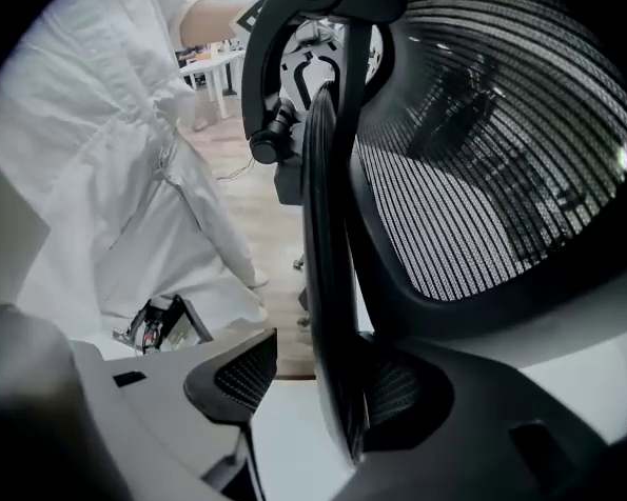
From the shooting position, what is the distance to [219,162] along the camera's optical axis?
134.3 cm

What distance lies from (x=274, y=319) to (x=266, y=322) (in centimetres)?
5.8

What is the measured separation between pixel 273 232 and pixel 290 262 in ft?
0.895

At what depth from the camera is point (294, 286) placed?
3.498 feet

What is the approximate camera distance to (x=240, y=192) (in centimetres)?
126.3

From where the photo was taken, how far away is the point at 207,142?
4.682 feet

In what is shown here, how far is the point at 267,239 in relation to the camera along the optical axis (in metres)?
1.154

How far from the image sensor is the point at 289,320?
3.209 feet

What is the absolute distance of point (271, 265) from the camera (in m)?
1.089

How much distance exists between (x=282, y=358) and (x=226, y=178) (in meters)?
1.538

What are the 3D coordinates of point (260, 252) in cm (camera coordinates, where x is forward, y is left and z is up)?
(111.1, 37.9, -1.2)

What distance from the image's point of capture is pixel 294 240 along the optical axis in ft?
3.917

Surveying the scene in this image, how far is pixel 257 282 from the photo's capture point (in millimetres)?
1014

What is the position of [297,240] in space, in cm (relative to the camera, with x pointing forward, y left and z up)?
(120.0, 12.0, 7.6)

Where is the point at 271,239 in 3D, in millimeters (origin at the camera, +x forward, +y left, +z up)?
(1160, 314, 82)
